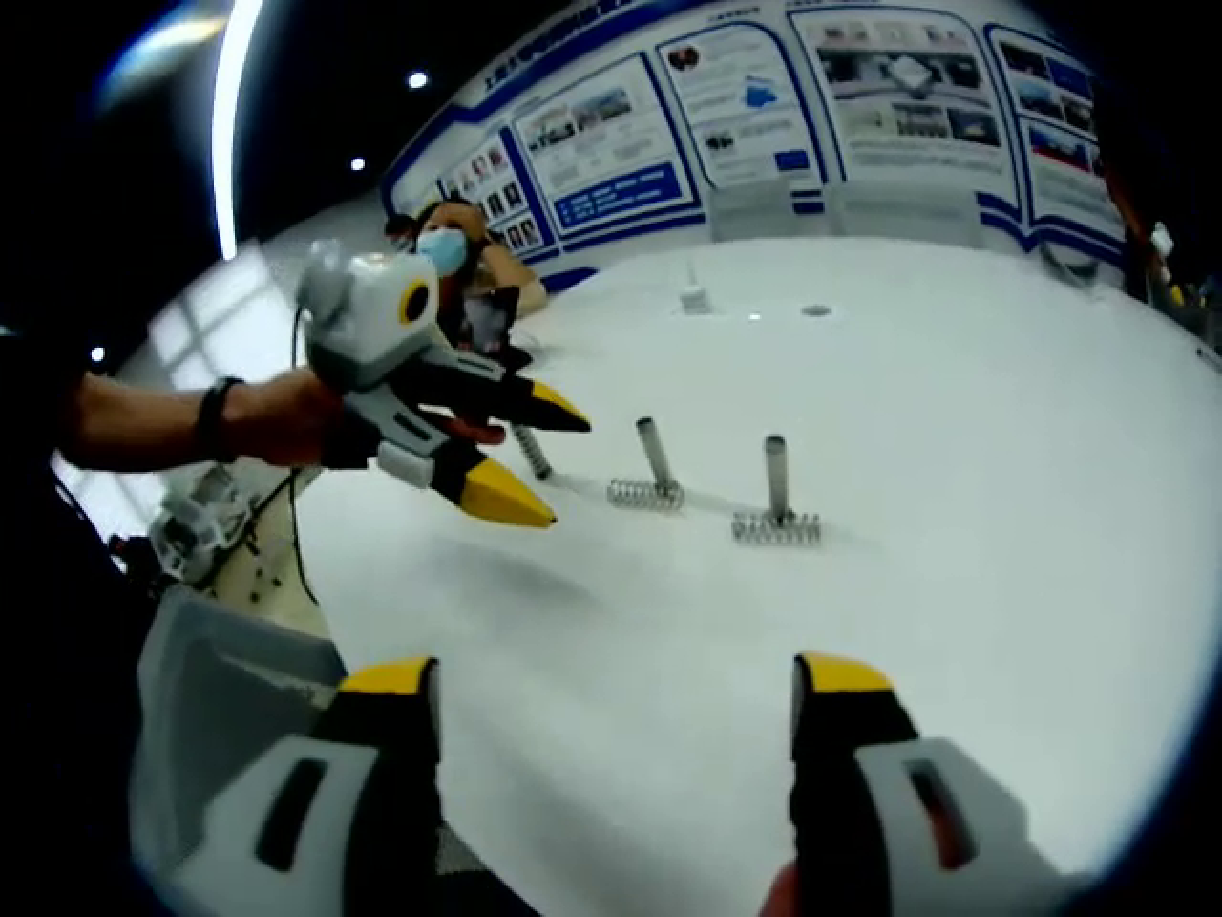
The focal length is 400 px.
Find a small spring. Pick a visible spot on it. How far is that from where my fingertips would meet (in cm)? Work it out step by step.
Where the fingertips would meet: pixel (629, 657), depth ≈ 12.5 cm
Small spring: pixel (634, 495), depth ≈ 28.1 cm
Forward = object depth − fingertip depth = 28.1 − 12.5 = 15.6 cm
Right of the fingertips ≈ 0.8 cm
Down from the fingertips ≈ -4.6 cm
Total distance = √(forward² + right² + down²) = √(15.6² + 0.8² + (-4.6)²) = 16.3 cm
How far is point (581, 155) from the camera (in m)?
1.99
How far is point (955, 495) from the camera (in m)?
0.18
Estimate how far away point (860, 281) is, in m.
0.48
